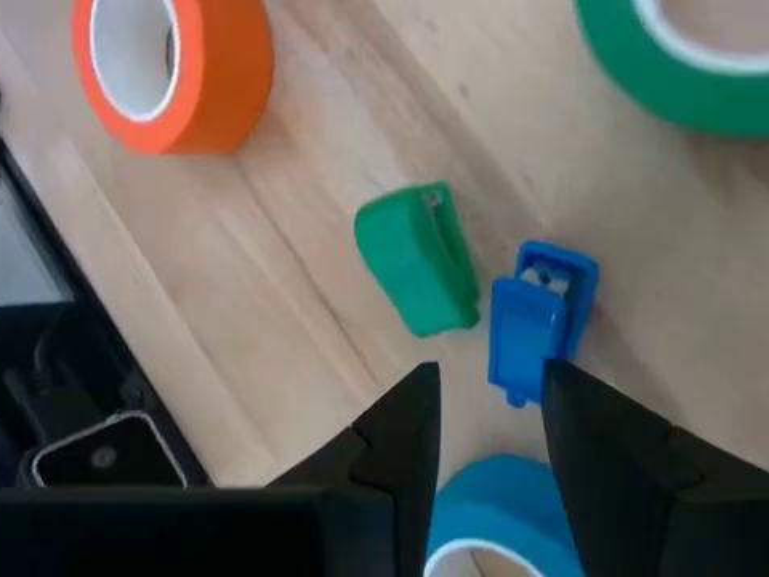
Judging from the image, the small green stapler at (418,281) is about 0.038 m long.
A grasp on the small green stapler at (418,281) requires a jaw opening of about 0.026 m.
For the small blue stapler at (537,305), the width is 0.022 m.
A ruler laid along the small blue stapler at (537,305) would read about 0.041 m.
